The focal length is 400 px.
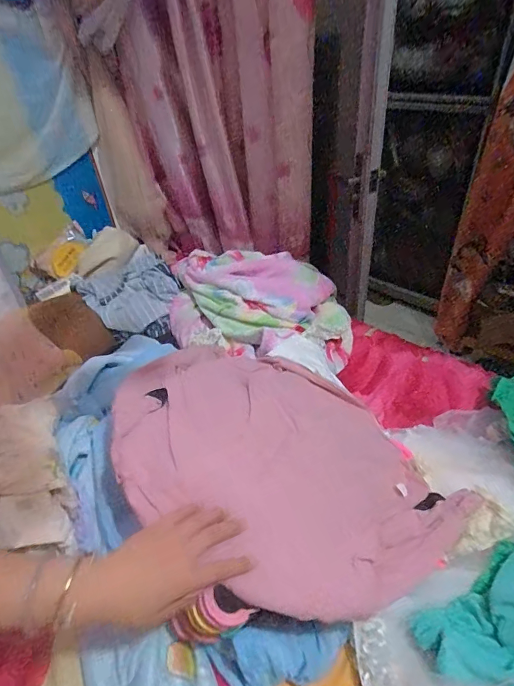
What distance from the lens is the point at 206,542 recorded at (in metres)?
0.416

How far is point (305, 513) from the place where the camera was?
487mm

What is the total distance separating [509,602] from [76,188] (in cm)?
128.9

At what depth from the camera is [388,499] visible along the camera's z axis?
55.7 cm

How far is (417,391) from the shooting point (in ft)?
2.649

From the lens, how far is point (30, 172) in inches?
41.43

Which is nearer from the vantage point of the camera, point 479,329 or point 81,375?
point 81,375

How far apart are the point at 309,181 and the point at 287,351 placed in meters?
0.504

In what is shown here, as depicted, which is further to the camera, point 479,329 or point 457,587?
point 479,329

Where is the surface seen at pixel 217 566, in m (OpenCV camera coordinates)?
(-0.040, 0.227, 0.408)

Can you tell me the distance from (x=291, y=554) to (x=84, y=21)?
44.96 inches

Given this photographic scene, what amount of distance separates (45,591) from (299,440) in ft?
1.091

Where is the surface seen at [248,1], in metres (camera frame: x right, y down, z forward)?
(-0.018, -0.729, 0.856)

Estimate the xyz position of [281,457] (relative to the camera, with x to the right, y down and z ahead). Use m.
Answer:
(0.032, 0.150, 0.526)

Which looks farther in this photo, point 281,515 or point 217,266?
point 217,266

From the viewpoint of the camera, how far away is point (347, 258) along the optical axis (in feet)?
4.102

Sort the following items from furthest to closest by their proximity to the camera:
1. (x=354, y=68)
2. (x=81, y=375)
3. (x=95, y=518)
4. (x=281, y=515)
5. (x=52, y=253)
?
1. (x=52, y=253)
2. (x=354, y=68)
3. (x=81, y=375)
4. (x=95, y=518)
5. (x=281, y=515)

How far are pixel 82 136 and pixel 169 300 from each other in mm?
529

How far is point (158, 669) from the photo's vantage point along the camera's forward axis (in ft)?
1.591

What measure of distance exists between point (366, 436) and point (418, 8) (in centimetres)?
145.4

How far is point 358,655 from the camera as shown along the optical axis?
0.493 m

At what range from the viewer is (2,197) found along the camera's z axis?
997mm

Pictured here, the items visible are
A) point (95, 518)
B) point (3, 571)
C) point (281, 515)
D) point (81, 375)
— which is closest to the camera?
point (3, 571)
